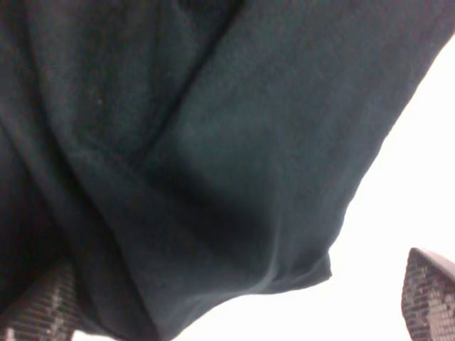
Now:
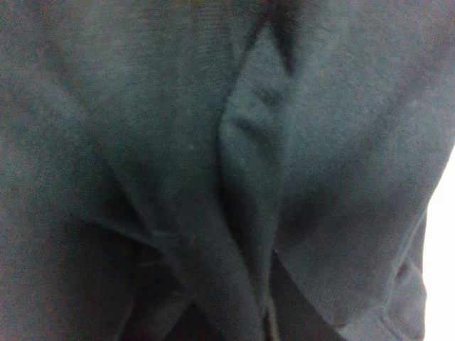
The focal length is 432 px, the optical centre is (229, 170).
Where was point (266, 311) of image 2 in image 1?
on the gripper
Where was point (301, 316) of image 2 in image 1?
on the gripper
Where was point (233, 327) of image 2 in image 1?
on the gripper
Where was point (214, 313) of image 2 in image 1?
on the gripper
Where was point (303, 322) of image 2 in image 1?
on the gripper
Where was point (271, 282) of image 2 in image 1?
on the gripper
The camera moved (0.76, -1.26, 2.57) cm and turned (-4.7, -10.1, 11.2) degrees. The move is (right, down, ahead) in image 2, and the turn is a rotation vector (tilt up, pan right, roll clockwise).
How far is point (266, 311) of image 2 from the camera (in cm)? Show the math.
Same point in image 1: it moves with the camera, so can't triangulate
Estimated depth ≈ 9.1 cm
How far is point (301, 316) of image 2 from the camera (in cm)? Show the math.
Same point in image 1: it moves with the camera, so can't triangulate
Estimated depth ≈ 8.6 cm
